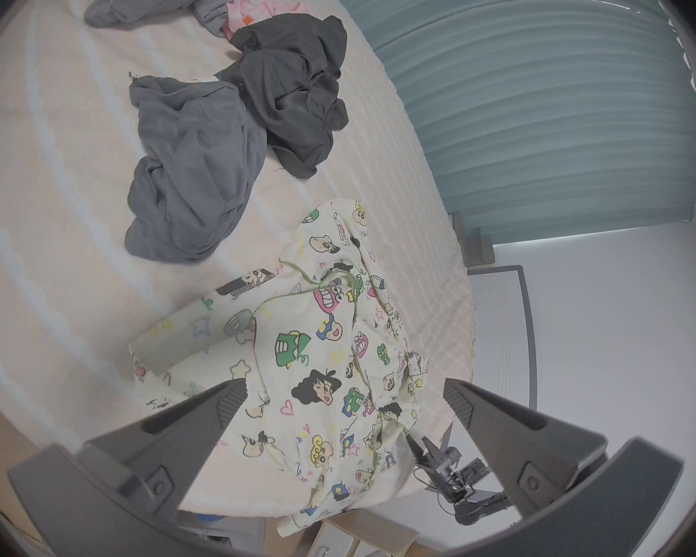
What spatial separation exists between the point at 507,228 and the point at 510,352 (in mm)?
1041

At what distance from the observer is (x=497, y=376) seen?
0.917 m

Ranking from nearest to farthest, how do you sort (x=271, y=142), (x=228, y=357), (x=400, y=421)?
(x=228, y=357)
(x=271, y=142)
(x=400, y=421)

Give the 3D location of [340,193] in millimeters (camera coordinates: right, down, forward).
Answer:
(-13, -155, 365)

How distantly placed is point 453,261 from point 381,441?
36.93 inches

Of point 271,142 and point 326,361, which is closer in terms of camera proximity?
point 271,142

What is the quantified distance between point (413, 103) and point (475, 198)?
82.3 centimetres

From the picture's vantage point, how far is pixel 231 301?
0.197 meters

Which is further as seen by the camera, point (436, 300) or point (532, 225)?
point (532, 225)

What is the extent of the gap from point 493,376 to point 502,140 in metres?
1.431

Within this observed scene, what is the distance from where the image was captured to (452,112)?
39.90 inches

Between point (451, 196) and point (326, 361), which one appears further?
point (451, 196)

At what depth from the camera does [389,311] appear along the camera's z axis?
43.2cm

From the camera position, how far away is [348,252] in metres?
0.341

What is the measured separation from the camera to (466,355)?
82.1 centimetres

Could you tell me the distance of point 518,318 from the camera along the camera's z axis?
1064mm

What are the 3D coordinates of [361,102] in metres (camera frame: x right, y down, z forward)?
(0.042, -0.504, 0.492)

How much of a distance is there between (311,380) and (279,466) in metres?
0.123

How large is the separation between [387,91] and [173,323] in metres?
1.055

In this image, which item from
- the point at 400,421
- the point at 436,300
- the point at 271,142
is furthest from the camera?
the point at 436,300

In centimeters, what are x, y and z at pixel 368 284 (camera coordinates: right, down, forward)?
(4.0, 1.2, 39.9)

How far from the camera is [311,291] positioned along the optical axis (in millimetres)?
268

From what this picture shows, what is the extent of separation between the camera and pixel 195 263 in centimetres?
17.3
